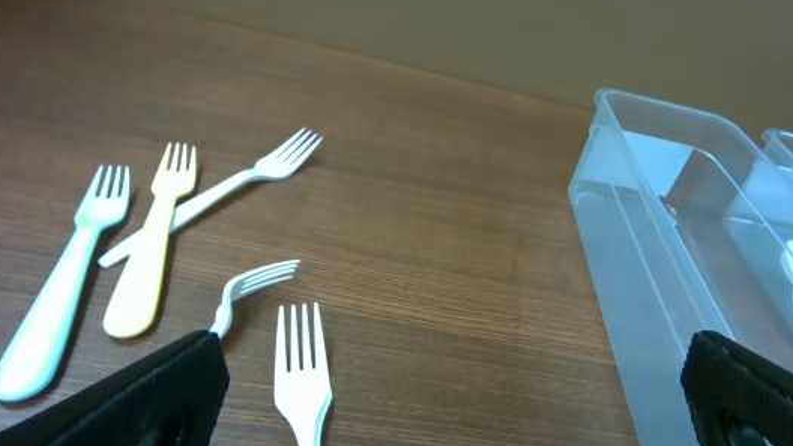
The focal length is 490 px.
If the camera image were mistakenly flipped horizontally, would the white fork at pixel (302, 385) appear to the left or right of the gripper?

right

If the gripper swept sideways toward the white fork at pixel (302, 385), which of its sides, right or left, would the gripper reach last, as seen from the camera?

left

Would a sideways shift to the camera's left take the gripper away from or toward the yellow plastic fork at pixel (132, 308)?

toward

